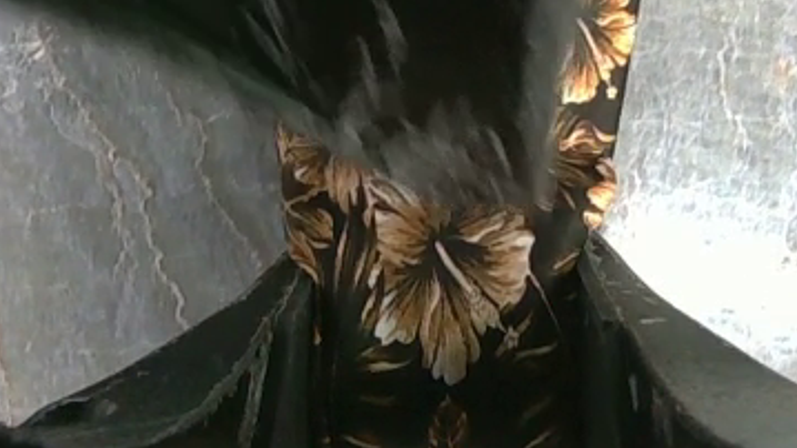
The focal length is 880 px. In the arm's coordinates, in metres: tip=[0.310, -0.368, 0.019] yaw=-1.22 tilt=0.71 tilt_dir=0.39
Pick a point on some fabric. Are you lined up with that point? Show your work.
Fabric: pixel (447, 316)
Where the gripper would land if lowered vertically: (453, 244)
Error right in the image ≈ 0.000 m
Error up in the image ≈ 0.001 m
Image right, in the arm's axes = (cos(yaw), sin(yaw)) = (cos(-1.22), sin(-1.22)) = (0.344, -0.939)
Image up, in the arm's axes = (-sin(yaw), cos(yaw)) = (0.939, 0.344)
Move = error right × image right + error up × image up = 0.000 × (0.344, -0.939) + 0.001 × (0.939, 0.344) = (0.001, 0.000) m
New position = tip + move = (0.310, -0.368) + (0.001, 0.000) = (0.311, -0.368) m
Length of the move = √(0.001² + 0.000²) = 0.001 m
Lined up (within 0.02 m)? 0.001 < 0.02, so yes
